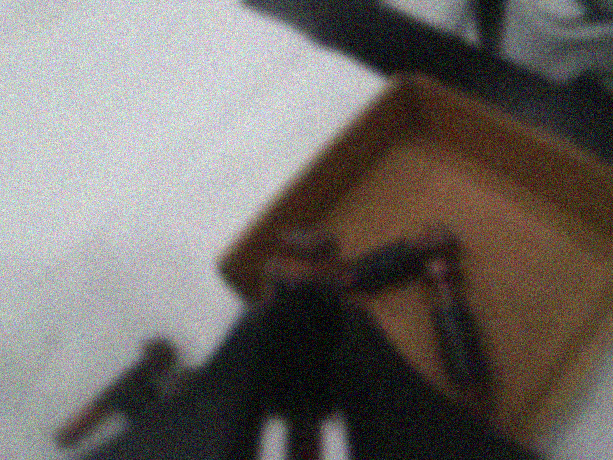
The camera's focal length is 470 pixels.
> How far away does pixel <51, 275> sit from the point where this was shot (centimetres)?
31.3 cm.
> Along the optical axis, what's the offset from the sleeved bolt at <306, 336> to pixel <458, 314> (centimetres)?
12.5 cm.
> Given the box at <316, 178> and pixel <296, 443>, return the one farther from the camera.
The box at <316, 178>.
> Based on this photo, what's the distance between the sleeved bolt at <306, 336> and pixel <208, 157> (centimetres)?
24.7 cm.
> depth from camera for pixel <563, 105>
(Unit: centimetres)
29.4 cm.
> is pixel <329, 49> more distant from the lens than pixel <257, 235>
Yes.
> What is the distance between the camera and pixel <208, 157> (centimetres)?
33.3 cm.
